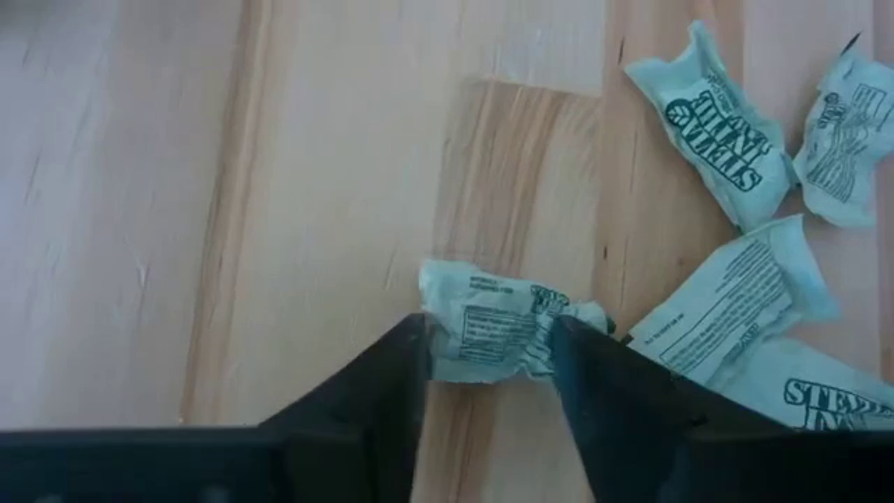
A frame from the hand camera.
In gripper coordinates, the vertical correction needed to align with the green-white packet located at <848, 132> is 4.5cm up.
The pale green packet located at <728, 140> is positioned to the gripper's right.
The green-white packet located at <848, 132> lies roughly 12.3cm from the fingertips.
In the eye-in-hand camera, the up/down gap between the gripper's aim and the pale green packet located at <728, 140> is 4.3cm up.
